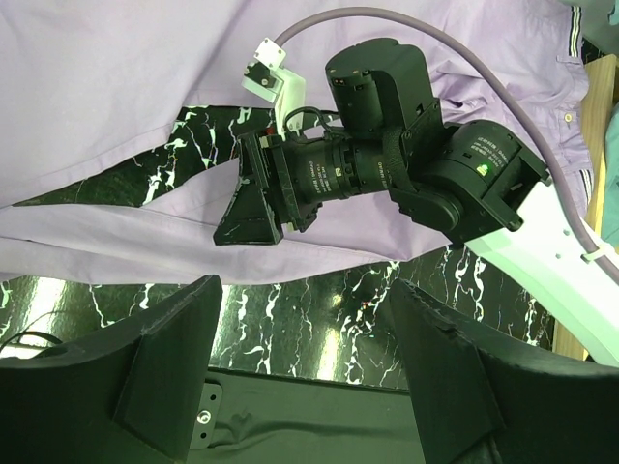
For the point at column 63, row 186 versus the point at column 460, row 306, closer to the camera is the point at column 63, row 186.
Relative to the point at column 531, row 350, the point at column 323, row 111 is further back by 0.396 metres.
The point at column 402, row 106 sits 0.255 metres from the camera.
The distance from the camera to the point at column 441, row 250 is 0.559 metres.
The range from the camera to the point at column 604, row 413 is 0.047 metres.
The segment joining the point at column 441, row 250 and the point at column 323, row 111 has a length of 0.266 metres.
